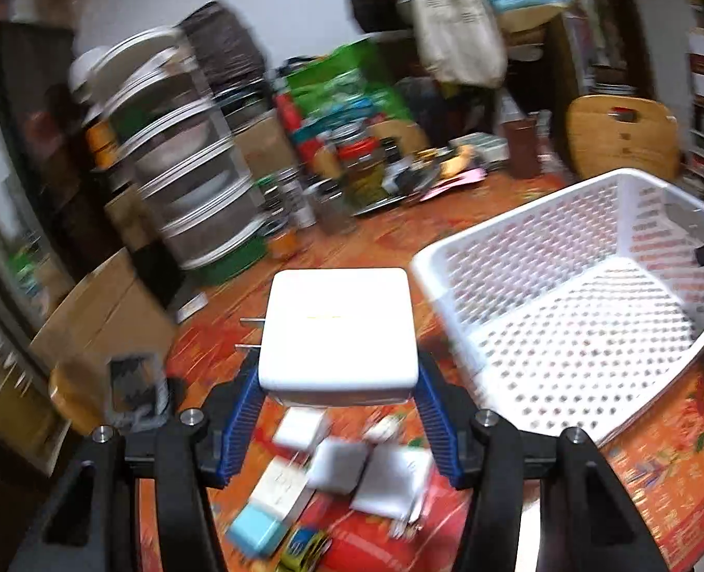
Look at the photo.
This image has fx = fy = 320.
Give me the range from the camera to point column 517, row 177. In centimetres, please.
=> That's 59 centimetres.
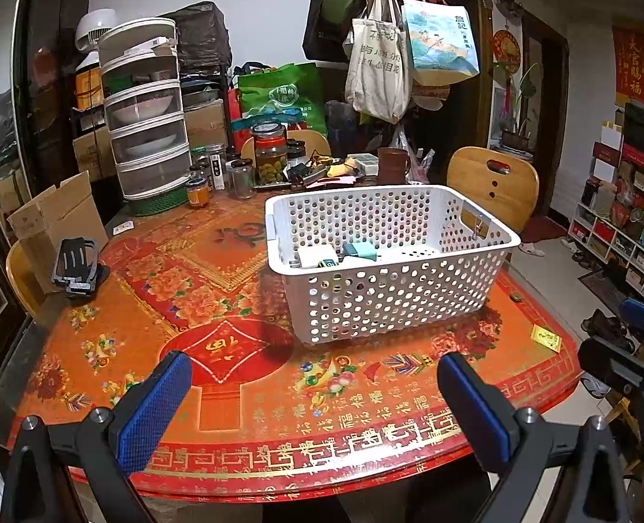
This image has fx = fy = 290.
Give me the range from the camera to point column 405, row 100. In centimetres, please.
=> That's 92 centimetres.
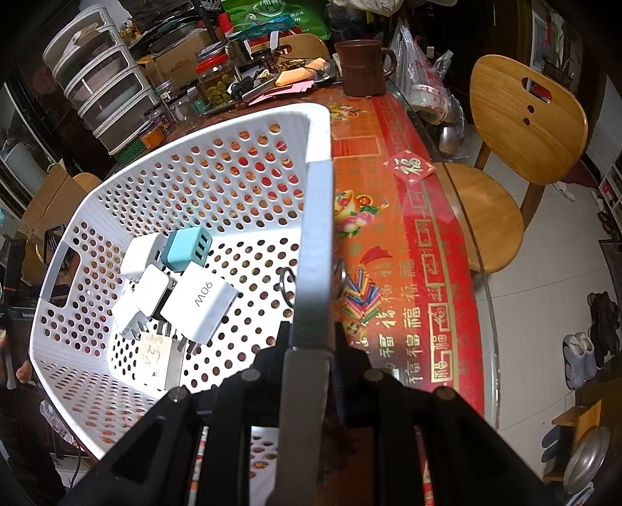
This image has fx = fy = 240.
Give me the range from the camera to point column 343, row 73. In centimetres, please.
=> That's 35 centimetres.
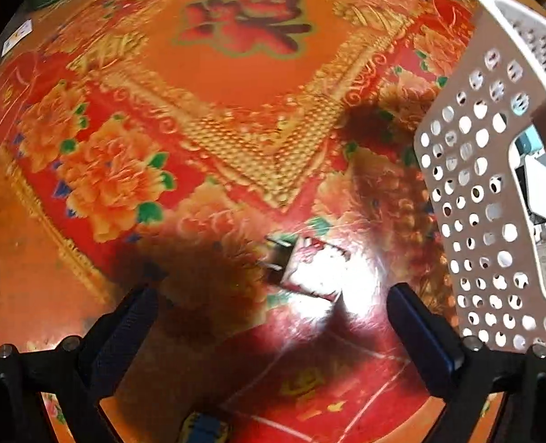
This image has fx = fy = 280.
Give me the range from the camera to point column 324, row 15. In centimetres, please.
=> That's 22 centimetres.
